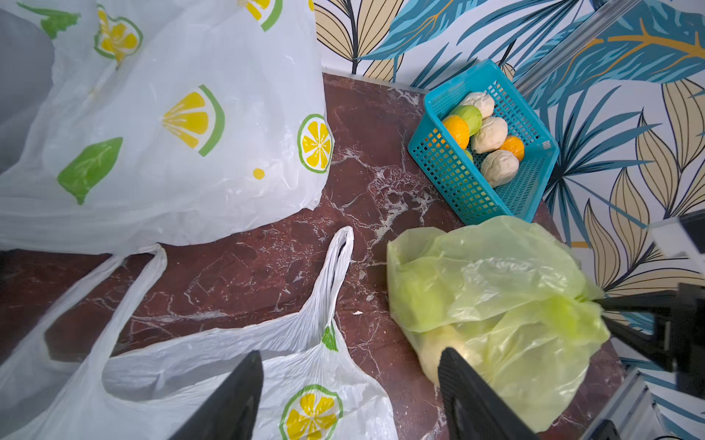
(1) Would the basket @ (x=478, y=202) sit on the left once the photo is rotated through 180 degrees?
Solution: yes
(2) If the camera panned right, would the basket @ (x=478, y=202)'s distance from the centre of the view grow?
Solution: no
